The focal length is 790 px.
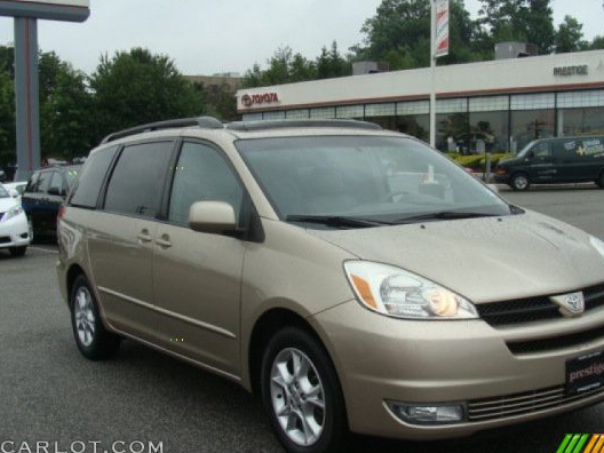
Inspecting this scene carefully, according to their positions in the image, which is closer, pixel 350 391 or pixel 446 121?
pixel 350 391

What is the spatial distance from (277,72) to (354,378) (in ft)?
209

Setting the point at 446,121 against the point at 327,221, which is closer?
the point at 327,221

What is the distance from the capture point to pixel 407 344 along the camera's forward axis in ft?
11.3

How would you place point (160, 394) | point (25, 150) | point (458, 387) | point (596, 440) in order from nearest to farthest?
point (458, 387)
point (596, 440)
point (160, 394)
point (25, 150)

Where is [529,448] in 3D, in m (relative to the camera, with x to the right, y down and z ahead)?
(1.18, 1.15, 4.11)

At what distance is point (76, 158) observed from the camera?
5091 centimetres

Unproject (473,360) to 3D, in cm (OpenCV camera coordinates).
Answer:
(74, 58, 344)

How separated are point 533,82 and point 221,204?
120ft

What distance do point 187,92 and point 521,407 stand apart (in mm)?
51357

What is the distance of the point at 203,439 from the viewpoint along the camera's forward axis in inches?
172

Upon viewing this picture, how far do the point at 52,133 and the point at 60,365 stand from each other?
45.8m

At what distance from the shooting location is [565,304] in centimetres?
366

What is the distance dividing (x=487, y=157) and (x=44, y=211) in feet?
68.5

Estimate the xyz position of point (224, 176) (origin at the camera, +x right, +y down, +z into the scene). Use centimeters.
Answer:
(-47, -30, 478)

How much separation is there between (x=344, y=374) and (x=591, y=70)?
1405 inches

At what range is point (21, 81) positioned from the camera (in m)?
34.6

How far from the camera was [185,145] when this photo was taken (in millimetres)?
5247

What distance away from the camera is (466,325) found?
11.4ft

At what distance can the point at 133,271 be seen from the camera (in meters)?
5.40

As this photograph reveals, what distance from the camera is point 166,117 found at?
52.1m

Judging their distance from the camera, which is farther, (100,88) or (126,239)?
(100,88)

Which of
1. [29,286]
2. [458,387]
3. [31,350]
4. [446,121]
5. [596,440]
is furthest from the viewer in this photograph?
[446,121]
